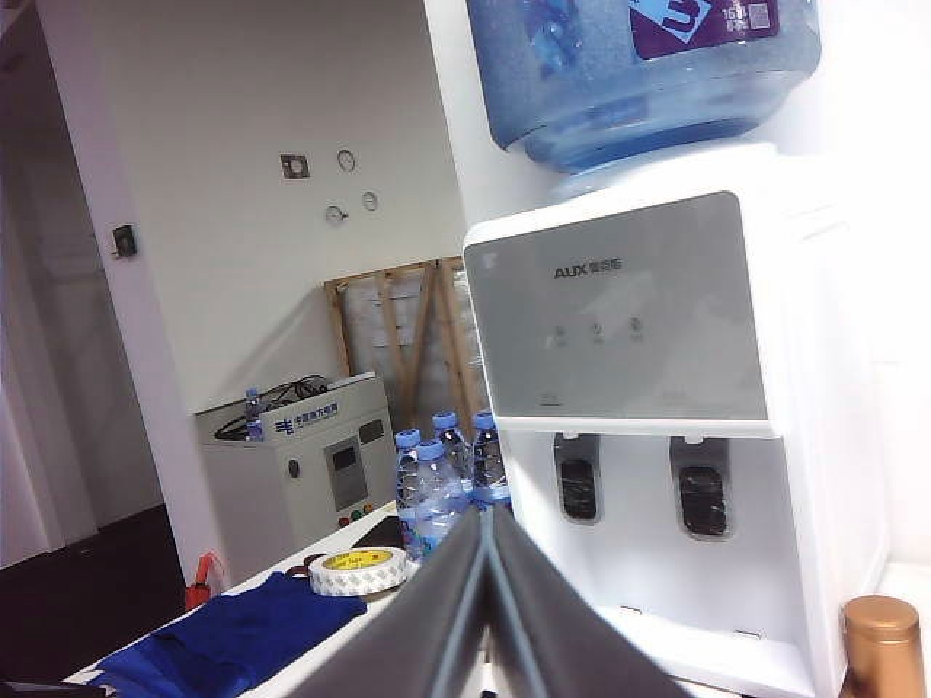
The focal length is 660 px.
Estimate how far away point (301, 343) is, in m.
2.398
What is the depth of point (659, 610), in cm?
58.4
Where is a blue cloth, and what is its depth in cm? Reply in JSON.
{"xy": [240, 639], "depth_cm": 69.8}
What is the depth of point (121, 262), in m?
2.189
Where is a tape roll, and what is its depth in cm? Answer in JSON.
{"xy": [364, 570], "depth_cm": 74.6}
